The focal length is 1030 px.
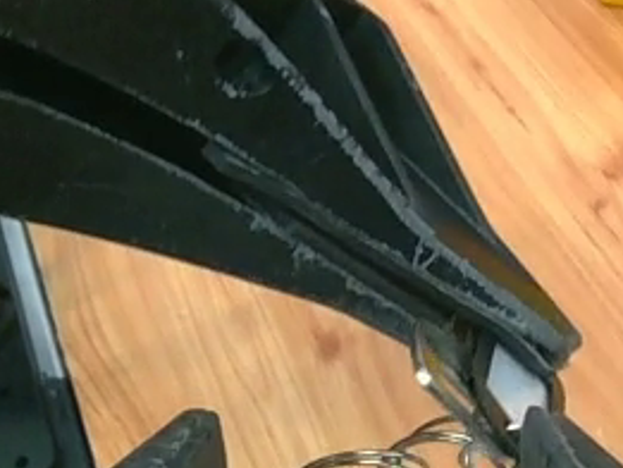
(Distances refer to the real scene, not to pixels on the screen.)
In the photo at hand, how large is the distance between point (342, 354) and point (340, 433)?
3.9cm

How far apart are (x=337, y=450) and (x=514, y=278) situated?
0.262 metres

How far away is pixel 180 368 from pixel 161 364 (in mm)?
10

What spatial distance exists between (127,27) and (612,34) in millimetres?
443

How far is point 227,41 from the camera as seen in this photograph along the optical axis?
0.482 feet

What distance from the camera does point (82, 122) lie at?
146mm

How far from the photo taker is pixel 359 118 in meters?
0.181

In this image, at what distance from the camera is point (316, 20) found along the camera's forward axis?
18.5 cm

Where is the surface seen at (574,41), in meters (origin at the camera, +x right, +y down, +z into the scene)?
(0.138, -0.100, 0.539)

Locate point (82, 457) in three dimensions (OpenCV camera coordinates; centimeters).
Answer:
(-10.1, 9.9, 45.5)

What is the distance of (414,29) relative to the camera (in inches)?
22.58

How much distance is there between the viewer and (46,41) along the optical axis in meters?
0.135

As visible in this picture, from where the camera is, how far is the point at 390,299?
0.557 ft

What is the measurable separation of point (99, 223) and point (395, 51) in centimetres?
7.5

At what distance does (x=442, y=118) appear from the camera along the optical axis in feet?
1.736

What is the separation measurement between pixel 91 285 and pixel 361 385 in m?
0.153

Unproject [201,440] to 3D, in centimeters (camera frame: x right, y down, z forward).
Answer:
(-1.4, 2.6, 12.8)

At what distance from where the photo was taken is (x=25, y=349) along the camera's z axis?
48.9cm
